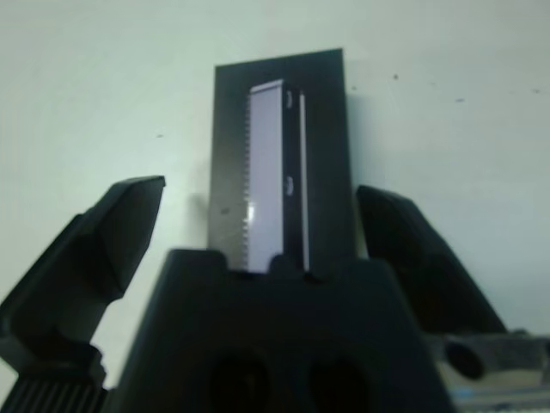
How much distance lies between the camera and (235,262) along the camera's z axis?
3.96 inches

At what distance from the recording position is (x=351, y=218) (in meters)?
0.100

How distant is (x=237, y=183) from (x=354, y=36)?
105 mm

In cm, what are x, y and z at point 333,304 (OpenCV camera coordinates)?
(1.4, 1.8, 4.8)

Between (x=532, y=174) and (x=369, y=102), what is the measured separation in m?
0.085

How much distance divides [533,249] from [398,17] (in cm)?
13.3

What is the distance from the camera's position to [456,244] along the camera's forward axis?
117 millimetres

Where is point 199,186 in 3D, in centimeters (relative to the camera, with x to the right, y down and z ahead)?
(-3.2, -1.1, 13.4)

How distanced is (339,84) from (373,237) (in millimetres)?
67

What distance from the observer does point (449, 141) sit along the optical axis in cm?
12.3

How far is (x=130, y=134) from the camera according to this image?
0.142 metres

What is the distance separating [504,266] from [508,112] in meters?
0.075

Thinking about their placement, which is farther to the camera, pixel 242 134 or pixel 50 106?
pixel 50 106

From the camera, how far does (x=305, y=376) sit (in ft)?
0.130

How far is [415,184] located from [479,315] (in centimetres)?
7.1

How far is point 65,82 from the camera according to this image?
0.155 meters

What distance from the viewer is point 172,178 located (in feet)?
0.443

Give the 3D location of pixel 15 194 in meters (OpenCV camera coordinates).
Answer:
(-0.143, -0.007, 0.146)

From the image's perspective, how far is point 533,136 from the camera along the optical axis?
0.392 feet
